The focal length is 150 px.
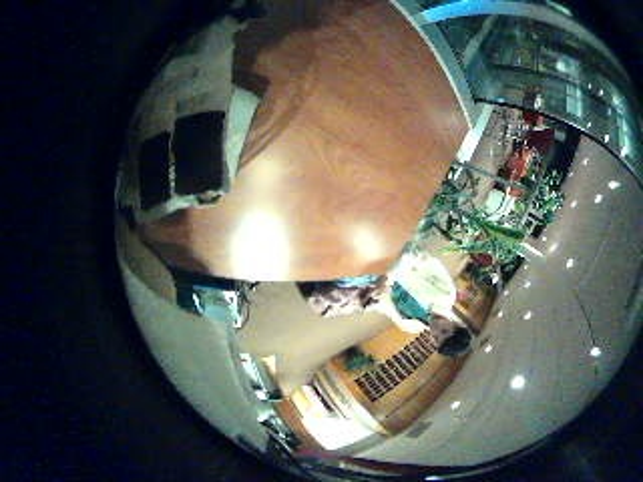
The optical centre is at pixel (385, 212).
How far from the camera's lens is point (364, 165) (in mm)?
278

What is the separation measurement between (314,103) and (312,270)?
0.332 metres

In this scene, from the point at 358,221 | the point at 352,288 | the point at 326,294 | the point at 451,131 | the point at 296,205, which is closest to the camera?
the point at 296,205

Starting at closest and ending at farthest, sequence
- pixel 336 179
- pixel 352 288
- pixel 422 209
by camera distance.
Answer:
pixel 336 179, pixel 422 209, pixel 352 288

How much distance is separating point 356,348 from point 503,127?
6608mm

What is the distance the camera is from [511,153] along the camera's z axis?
131.63 inches

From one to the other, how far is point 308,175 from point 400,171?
202mm

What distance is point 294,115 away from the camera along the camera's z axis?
166mm

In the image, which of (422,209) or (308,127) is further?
(422,209)

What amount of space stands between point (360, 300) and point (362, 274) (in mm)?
314

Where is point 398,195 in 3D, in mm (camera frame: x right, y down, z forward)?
(33, -42, 379)

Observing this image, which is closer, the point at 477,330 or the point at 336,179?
the point at 336,179

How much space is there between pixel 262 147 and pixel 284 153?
0.111 feet

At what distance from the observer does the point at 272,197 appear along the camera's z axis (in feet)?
0.654

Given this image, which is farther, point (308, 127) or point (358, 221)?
point (358, 221)

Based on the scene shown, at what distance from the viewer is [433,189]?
0.462m

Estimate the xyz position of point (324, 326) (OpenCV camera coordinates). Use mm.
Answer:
(-952, 1771, 1880)

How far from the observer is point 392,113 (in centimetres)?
25.6

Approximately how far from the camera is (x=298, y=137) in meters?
0.185

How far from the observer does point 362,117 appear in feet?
0.747

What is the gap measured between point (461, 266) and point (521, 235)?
229.06 inches

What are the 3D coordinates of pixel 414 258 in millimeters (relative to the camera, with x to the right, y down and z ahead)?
(173, 273, 868)

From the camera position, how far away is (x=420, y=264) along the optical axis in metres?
0.879
